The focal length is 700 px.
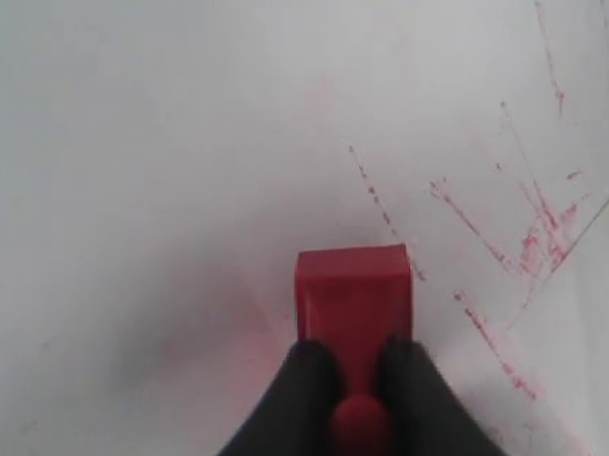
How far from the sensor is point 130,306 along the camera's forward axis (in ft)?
0.447

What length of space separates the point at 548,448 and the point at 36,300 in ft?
0.445

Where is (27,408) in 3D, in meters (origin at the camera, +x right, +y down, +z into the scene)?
(-0.048, 0.031, 0.127)

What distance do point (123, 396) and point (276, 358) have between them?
32 mm

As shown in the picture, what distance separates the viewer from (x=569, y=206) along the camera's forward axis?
0.653ft

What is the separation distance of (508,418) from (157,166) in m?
0.110

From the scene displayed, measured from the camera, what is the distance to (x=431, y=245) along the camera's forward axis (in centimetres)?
17.3

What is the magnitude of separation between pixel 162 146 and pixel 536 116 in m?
0.109

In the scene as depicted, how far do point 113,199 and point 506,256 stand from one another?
10.3 cm

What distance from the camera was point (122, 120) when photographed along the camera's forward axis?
13.8 centimetres

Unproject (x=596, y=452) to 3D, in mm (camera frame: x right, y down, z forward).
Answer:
(83, 63, 198)

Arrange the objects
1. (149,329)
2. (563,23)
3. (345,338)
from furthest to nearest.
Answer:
(563,23) → (149,329) → (345,338)

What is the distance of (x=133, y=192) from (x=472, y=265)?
88 millimetres

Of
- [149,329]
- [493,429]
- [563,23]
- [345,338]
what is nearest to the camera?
[345,338]

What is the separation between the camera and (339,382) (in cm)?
10.9

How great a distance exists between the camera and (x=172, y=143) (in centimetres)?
14.2

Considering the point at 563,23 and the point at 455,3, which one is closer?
the point at 455,3

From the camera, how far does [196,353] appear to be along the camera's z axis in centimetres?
14.2

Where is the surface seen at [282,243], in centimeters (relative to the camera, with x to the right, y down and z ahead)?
(-0.5, 0.3, 15.2)

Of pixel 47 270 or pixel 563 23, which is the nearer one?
pixel 47 270

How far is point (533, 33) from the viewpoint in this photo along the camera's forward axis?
19.6 cm

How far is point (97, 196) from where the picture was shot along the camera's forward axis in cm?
13.5
